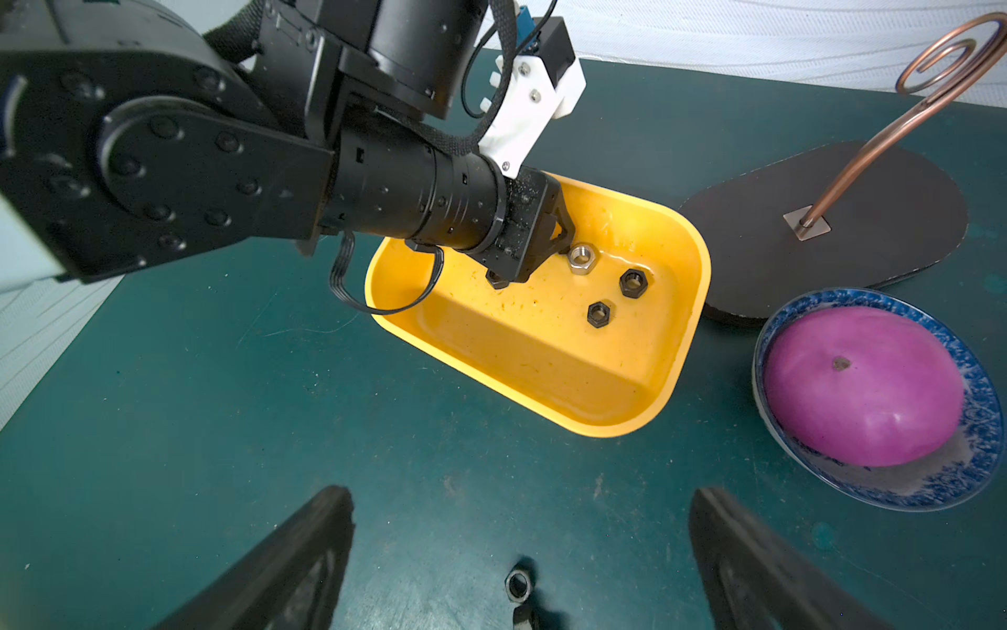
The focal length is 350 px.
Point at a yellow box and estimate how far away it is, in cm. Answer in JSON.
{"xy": [592, 377], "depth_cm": 28.7}
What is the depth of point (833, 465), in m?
0.22
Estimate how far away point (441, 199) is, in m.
0.18
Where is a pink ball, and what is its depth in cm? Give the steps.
Pixel: (865, 386)
Opposite edges: (845, 462), (883, 310)
Span in the image = √((883 - 845)² + (462 - 310)²) = 157 px
Real span ≈ 8.2 cm
Distance = focal length · real span / span in the image = 350 · 8.2 / 157 = 18.3 cm
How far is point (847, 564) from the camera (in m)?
0.22
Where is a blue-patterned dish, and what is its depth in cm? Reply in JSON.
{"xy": [921, 495], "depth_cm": 18.5}
